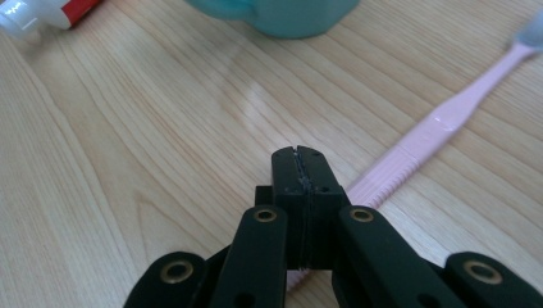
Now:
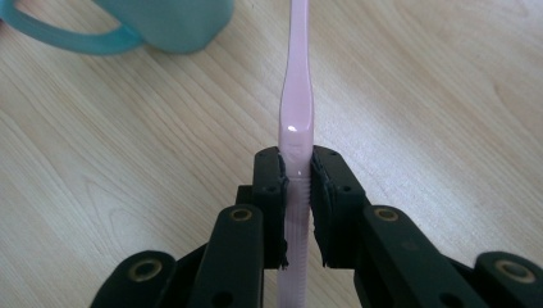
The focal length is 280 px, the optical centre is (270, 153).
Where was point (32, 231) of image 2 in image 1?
[40, 276]
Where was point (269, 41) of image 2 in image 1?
[418, 22]
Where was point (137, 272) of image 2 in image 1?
on the gripper
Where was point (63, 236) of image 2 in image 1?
[84, 290]
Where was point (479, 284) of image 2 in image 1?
on the gripper
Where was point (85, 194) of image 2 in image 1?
[133, 220]
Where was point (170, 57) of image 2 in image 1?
[279, 43]
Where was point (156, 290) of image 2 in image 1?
on the gripper
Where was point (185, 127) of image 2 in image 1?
[298, 126]
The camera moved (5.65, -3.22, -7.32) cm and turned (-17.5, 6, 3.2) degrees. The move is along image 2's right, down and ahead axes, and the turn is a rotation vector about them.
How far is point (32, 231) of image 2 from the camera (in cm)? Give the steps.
Same point in image 1: (40, 276)
Lens distortion: small
Corrected for the turn = (40, 276) rotated by (17.5, -6, -3.2) degrees = (16, 203)
Shift in y = 203 - 231 = -28 px
Pixels from centre = 203 - 153 = 50 px
Depth = (focal length * move down - pixels from centre * move ahead) / shift = (280 * (-3.22) - 50 * (-7.32)) / (-28) = (-901.6 - (-366)) / (-28) = -535.6 / (-28) = 19.1 cm
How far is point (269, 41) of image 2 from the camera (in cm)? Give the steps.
Same point in image 1: (418, 22)
Lens distortion: small
Corrected for the turn = (418, 22) rotated by (17.5, -6, -3.2) degrees = (399, -102)
Shift in y = -102 - 41 = -143 px
Pixels from centre = -102 - 153 = -255 px
Depth = (focal length * move down - pixels from centre * move ahead) / shift = (280 * (-3.22) - (-255) * (-7.32)) / (-143) = (-901.6 - 1866.6) / (-143) = -2768.2 / (-143) = 19.4 cm
